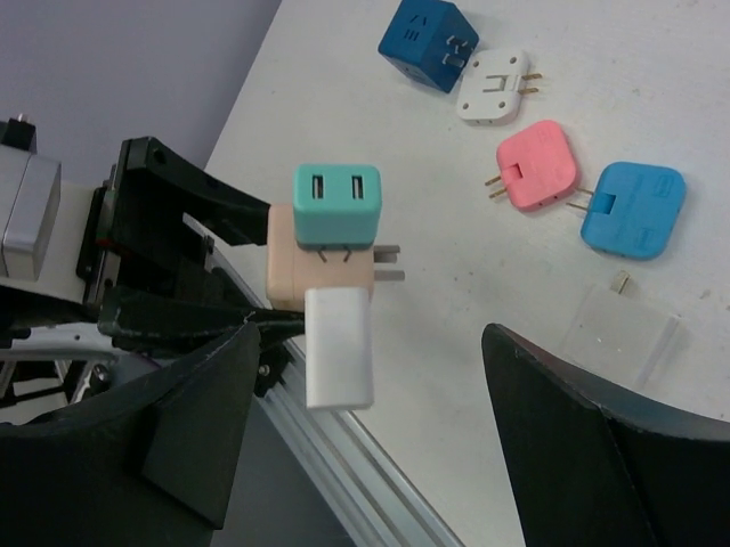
Which of the teal plug at (x=338, y=198) or the white plug at (x=495, y=76) would a ball rolled straight from the camera at constant speed hit first, if aimed at each in turn? Answer: The teal plug.
Does the teal plug at (x=338, y=198) fall short of being as far from the camera as the white plug at (x=495, y=76)? Answer: Yes.
If the camera were level and pointing due north, would the white plug at (x=495, y=76) be toward the east or west? Answer: East.
If someone behind the camera can't find the white plug at (x=495, y=76), should I say check to the right or left of the teal plug at (x=338, y=198)? Answer: Right.
Reading the image from its top edge downward, does the blue socket block at (x=429, y=40) come after the teal plug at (x=338, y=198)? Answer: No.
